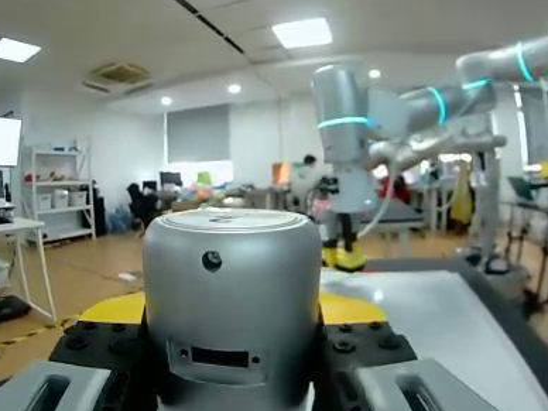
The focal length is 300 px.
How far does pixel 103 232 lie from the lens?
4739mm

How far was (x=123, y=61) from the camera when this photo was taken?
3293 mm

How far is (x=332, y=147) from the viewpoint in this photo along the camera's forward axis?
0.552 m

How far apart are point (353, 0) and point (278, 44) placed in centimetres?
126.4

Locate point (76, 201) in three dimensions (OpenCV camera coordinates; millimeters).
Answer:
(-3201, 18, 4149)

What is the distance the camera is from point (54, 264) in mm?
2771

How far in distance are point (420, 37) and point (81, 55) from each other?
14.217 ft

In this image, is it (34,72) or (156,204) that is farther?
(156,204)

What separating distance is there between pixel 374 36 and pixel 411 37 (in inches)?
19.74

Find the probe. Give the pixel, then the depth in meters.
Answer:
(233,325), 0.072 meters

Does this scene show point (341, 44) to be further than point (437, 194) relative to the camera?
No

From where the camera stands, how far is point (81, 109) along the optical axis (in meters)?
4.313

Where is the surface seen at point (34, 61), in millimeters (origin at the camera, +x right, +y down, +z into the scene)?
(-3103, -1804, 2629)

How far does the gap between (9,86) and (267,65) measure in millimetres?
4264

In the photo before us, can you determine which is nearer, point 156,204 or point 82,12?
point 82,12

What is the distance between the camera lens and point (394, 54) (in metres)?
3.594

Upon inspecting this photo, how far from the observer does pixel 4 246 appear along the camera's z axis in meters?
2.861

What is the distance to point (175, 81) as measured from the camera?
13.944ft
